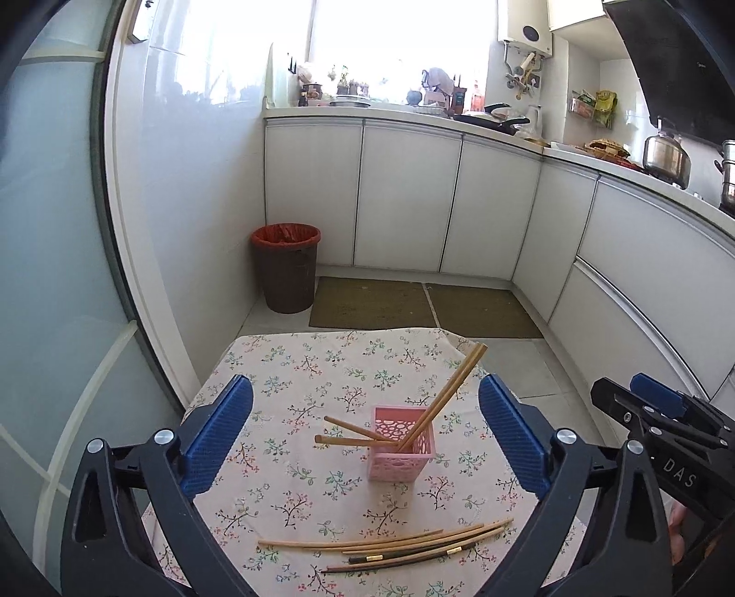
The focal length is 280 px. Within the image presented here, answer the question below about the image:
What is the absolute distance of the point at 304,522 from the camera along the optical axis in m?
0.28

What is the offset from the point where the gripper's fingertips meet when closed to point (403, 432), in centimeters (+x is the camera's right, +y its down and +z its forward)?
(4.9, 14.3, 22.1)

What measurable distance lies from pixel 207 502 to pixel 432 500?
31.9cm

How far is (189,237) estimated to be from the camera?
591 mm

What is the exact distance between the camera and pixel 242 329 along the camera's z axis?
1.00 metres

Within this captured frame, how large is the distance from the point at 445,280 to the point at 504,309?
0.33m

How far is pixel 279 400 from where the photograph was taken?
453mm

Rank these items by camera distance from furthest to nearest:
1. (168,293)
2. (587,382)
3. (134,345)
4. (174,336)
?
(587,382)
(168,293)
(174,336)
(134,345)

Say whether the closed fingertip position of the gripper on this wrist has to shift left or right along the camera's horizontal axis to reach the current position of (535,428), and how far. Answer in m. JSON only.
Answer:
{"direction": "right", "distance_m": 0.055}

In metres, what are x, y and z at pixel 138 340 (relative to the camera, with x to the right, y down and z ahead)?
(-0.335, 0.059, 0.311)

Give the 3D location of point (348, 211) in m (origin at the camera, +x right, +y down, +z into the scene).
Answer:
(-0.080, -0.377, 1.155)

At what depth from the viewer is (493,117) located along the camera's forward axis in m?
1.06

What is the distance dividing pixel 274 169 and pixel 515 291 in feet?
4.25

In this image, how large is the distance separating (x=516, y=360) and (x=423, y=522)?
2.748 feet

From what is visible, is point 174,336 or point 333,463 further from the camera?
point 174,336

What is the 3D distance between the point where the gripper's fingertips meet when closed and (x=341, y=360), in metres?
0.42

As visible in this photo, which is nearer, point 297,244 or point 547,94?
point 297,244

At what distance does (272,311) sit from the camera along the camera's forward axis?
1.11 meters

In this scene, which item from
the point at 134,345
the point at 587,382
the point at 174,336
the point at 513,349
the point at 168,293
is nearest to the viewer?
the point at 134,345

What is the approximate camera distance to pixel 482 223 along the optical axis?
3.866 feet

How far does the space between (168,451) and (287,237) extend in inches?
45.00

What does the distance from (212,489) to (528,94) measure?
7.193 feet

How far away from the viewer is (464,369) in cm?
31.3

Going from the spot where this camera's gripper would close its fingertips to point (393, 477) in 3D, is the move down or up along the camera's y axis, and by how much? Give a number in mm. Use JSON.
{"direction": "down", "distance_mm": 210}

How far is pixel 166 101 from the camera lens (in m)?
0.35

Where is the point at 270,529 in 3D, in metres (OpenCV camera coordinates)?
(-0.126, 0.298, 0.262)

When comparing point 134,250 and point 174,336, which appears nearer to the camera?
point 134,250
